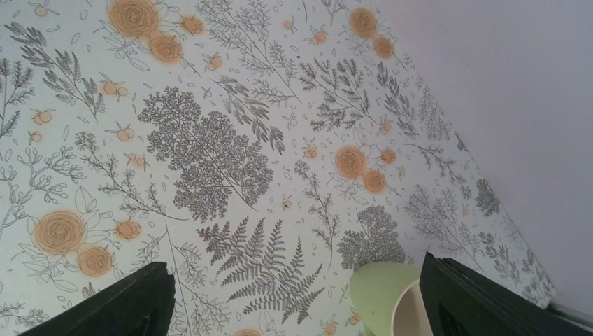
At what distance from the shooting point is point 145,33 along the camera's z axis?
304 millimetres

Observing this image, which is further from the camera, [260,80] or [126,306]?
[260,80]

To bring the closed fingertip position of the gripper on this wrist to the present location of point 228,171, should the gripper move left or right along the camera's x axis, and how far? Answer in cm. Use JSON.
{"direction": "left", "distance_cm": 7.7}

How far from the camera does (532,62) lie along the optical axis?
292mm

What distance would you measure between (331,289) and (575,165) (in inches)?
11.85

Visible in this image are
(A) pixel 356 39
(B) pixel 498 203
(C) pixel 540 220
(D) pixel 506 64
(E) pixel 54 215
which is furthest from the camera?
(B) pixel 498 203

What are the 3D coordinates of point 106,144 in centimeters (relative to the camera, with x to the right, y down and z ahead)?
(-18.5, -2.5, 28.9)

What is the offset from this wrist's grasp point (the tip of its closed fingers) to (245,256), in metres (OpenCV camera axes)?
(-0.058, 0.059, 0.228)

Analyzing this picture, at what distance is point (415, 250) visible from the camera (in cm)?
39.0

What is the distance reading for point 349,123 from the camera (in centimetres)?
37.0

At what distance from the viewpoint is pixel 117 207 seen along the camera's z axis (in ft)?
0.95

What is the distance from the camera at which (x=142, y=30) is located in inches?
11.95

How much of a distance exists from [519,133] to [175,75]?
1.289 feet

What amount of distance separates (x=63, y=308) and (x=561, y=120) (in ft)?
1.69

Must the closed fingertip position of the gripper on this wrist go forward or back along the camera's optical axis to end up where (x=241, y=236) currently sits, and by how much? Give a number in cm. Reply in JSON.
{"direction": "forward", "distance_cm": 22.8}

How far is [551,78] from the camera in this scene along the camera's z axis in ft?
0.95

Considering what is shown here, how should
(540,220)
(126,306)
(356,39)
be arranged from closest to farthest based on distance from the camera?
(126,306) < (356,39) < (540,220)

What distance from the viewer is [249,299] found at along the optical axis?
1.057 feet

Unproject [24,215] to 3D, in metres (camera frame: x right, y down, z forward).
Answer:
(-0.245, 0.040, 0.266)

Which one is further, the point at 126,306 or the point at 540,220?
the point at 540,220

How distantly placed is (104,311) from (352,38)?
15.21 inches

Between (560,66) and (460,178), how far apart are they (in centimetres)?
18.1

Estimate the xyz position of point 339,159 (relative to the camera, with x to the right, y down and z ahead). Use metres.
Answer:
(0.050, -0.013, 0.364)

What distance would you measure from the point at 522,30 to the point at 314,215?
27.6 cm

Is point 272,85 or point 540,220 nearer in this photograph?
point 272,85

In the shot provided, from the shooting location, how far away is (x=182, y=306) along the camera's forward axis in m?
0.30

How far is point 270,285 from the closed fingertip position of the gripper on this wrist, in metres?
0.26
